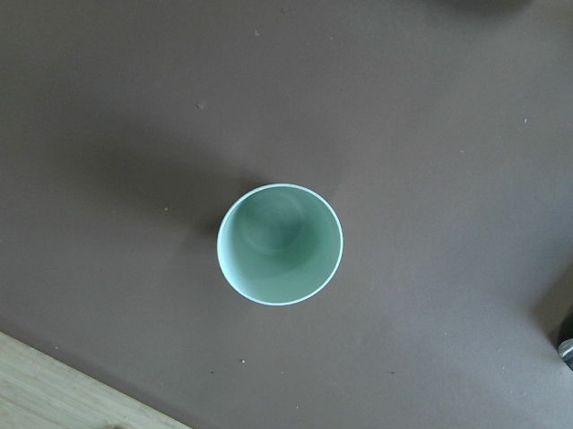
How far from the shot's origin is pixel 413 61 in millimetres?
316

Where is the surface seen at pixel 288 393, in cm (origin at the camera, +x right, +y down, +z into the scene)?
(0.2, 15.5, 36.0)

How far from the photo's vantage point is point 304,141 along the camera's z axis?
322mm

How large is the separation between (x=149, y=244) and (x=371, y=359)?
0.692ft

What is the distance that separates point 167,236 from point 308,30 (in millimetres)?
191

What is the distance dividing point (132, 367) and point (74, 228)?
0.407ft

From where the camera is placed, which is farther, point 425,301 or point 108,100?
point 425,301

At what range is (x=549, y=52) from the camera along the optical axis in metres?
0.322

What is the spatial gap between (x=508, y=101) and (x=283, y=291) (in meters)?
0.233

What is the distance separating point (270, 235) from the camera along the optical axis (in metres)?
0.332

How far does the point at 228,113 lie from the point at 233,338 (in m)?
0.184

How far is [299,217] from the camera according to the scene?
33.0 cm

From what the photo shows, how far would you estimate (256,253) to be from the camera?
1.075 ft

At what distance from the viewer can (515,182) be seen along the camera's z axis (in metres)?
0.339

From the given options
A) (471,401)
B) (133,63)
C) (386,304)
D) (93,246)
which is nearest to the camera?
(133,63)

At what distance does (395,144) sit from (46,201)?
27.3 centimetres

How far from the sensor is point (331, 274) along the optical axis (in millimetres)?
256

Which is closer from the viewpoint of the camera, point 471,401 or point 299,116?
point 299,116

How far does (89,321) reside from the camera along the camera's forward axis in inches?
13.21

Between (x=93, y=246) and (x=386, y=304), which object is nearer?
(x=93, y=246)

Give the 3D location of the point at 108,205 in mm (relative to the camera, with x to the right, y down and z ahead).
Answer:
(-137, -7, 320)

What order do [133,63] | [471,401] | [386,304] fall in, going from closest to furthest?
1. [133,63]
2. [386,304]
3. [471,401]

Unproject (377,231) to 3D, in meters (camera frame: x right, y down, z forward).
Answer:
(0.074, 0.014, 0.339)
